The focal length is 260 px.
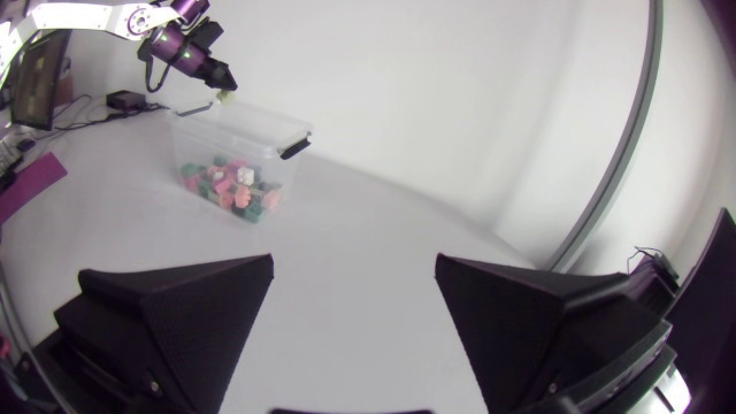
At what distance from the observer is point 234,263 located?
81 mm

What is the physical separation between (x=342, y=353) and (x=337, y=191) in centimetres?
43.8

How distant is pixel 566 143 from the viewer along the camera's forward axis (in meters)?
0.636

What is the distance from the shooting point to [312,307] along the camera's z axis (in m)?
0.368

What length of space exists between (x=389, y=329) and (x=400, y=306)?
0.183 feet

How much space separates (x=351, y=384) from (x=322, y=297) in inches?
5.96

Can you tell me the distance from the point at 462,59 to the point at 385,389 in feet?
2.512

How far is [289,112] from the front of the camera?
0.791 meters

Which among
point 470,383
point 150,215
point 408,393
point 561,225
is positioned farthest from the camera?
point 561,225

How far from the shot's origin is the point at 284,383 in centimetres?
25.3

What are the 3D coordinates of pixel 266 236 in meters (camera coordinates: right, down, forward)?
(-0.172, 0.080, 0.468)

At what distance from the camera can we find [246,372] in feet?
0.815

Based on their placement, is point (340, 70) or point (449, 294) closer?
point (449, 294)

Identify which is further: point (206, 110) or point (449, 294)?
point (206, 110)

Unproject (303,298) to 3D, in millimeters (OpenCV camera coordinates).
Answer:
(-85, 162, 377)

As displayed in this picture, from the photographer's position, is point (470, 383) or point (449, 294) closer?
point (449, 294)

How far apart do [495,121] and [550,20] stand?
395mm

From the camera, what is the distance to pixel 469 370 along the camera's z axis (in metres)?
0.319

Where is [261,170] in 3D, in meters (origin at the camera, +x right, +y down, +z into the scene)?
(-0.157, -0.038, 0.407)

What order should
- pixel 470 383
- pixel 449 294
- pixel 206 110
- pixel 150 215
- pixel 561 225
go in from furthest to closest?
1. pixel 561 225
2. pixel 206 110
3. pixel 150 215
4. pixel 470 383
5. pixel 449 294

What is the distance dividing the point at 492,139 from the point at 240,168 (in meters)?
0.678

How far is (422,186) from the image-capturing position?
815mm

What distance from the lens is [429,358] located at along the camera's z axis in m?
0.334
